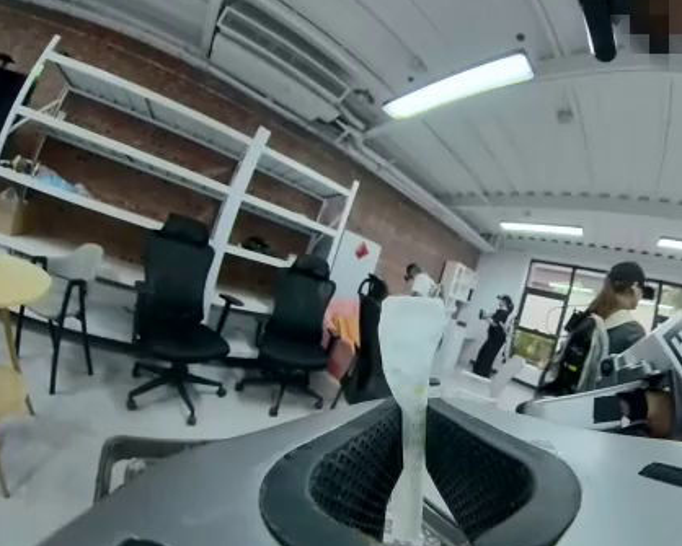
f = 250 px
Operator: Is the surface at (221, 201) in excess of 3.3 m from the lens? True or false?
Robot: False.
Operator: Calculate the distance from the surface at (389, 147) to the surface at (221, 201).
Robot: About 2.06 m.
Operator: Give an estimate of the distance between the surface at (438, 114) and the surface at (336, 255).
Robot: ~1.69 m
Operator: Tell me how far into the scene the surface at (336, 255) sits, measured from the camera.
Robot: 2.40 m.
Operator: Estimate the distance from the camera to the surface at (425, 155).
Robot: I'd estimate 2.84 m.
Operator: The surface at (599, 186) is how far from the surface at (425, 155)?
Robot: Estimated: 2.10 m.
Operator: Depth estimate for the surface at (438, 114), please.
Robot: Roughly 2.05 m from the viewpoint.
